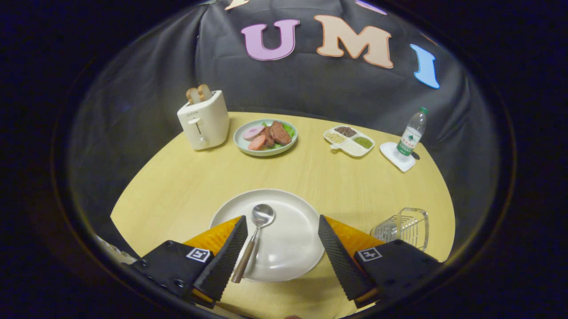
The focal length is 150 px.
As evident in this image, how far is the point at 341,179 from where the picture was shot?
354 mm

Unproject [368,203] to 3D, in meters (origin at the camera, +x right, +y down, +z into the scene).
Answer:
(0.192, 0.103, 0.295)

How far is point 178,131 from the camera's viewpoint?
0.75m

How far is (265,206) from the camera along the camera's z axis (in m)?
0.28

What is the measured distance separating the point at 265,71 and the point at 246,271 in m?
0.83

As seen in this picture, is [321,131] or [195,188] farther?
[321,131]

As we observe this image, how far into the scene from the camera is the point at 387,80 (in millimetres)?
421

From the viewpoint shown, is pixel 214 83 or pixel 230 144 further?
pixel 214 83

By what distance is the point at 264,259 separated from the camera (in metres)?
0.20

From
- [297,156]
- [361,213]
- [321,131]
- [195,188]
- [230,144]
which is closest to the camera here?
[361,213]

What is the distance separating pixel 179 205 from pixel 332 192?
0.38 meters

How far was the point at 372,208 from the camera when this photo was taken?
0.932 ft

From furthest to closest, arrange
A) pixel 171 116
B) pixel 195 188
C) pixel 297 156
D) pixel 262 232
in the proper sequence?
pixel 171 116 > pixel 297 156 > pixel 195 188 > pixel 262 232

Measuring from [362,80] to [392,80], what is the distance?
6.28 inches

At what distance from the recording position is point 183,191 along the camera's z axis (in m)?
0.32

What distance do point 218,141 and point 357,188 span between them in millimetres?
448

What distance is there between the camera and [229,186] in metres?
0.34

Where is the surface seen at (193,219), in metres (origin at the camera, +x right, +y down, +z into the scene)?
(-0.209, 0.141, 0.256)

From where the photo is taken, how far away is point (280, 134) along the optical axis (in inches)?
18.14

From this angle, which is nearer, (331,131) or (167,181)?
(167,181)

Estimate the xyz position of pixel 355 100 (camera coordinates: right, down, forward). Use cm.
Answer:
(31.8, -34.3, 55.8)

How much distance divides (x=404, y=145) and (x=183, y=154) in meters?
0.77

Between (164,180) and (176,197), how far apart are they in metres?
0.11
